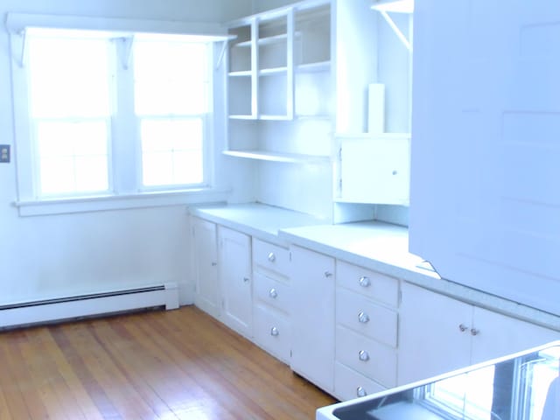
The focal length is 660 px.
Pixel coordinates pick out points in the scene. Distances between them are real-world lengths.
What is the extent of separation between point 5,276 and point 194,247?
1378mm

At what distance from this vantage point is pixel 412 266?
9.33 ft

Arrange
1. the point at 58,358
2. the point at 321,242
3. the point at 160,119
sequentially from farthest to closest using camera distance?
the point at 160,119
the point at 58,358
the point at 321,242

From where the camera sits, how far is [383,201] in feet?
12.3

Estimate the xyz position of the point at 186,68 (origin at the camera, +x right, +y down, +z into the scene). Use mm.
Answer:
(-726, -1101, 5180)

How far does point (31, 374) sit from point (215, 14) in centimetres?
296

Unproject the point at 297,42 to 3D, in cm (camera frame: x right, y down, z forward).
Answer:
(12, -112, 446)

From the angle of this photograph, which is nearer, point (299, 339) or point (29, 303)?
point (299, 339)

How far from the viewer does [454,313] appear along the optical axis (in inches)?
102

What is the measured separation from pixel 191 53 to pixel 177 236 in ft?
4.70

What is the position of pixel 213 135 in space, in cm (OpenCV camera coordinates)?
(-53, -59, 528)

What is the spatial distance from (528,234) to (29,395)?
354 centimetres

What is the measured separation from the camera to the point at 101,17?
187 inches

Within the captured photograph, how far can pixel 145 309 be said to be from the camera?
16.8 ft

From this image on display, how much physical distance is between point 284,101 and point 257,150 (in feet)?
2.08

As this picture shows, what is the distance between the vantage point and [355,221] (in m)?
4.04

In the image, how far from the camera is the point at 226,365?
159 inches

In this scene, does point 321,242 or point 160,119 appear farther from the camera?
point 160,119

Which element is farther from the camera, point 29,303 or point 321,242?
point 29,303

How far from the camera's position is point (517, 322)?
232cm

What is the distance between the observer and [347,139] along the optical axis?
3.79m

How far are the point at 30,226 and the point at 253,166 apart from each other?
1784mm

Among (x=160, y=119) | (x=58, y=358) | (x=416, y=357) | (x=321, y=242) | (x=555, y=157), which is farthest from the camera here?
(x=160, y=119)
